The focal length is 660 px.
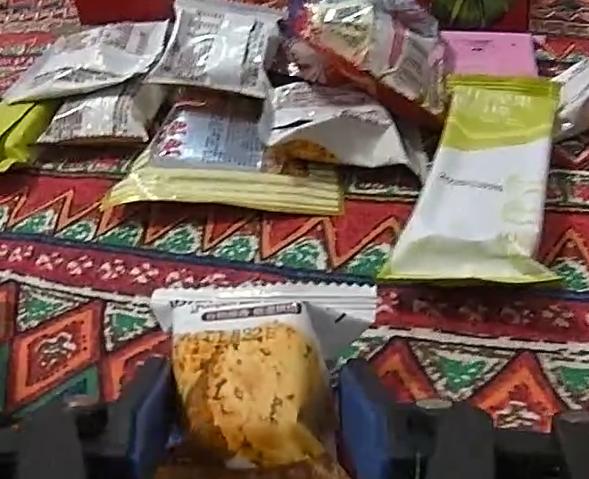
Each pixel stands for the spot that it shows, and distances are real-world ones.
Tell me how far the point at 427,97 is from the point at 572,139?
7.2 cm

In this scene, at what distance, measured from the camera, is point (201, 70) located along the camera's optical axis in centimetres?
31.0

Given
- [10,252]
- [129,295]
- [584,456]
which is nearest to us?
[584,456]

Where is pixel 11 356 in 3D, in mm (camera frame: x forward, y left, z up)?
(204, 93, -39)

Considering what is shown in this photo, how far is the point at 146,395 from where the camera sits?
4.42 inches

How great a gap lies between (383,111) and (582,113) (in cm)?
9.1

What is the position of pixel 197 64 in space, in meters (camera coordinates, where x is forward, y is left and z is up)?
(0.313, 0.047, 0.085)

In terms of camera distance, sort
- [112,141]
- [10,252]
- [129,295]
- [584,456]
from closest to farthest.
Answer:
1. [584,456]
2. [129,295]
3. [10,252]
4. [112,141]

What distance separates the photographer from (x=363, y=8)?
0.980 ft

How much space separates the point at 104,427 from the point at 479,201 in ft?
0.517

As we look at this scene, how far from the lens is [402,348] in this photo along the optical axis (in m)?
0.196

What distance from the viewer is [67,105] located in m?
0.318

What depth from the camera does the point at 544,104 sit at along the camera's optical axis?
0.907 ft

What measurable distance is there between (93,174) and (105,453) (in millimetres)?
227

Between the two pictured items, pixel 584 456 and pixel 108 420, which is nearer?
pixel 584 456

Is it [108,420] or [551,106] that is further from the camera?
[551,106]

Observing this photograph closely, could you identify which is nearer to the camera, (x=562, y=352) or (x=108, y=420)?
(x=108, y=420)

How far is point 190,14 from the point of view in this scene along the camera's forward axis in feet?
1.114

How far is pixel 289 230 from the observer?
0.820ft

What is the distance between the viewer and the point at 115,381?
0.634 feet

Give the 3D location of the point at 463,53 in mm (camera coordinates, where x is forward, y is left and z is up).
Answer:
(329, -89, 96)

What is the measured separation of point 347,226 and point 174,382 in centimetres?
13.2
